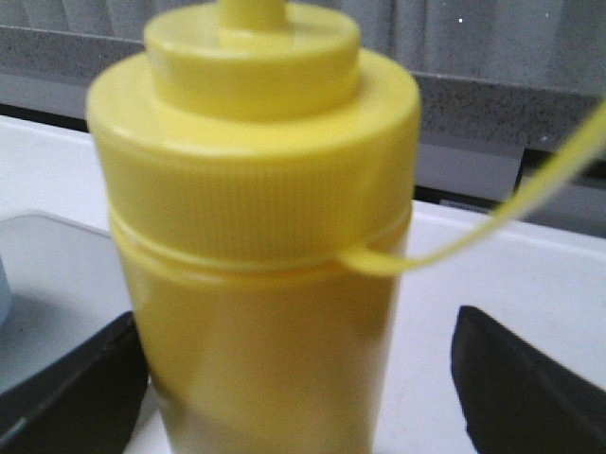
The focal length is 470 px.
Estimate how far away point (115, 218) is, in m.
0.076
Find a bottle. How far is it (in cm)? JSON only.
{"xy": [258, 137], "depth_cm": 6.4}
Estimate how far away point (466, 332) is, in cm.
10.8
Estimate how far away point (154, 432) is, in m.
0.206
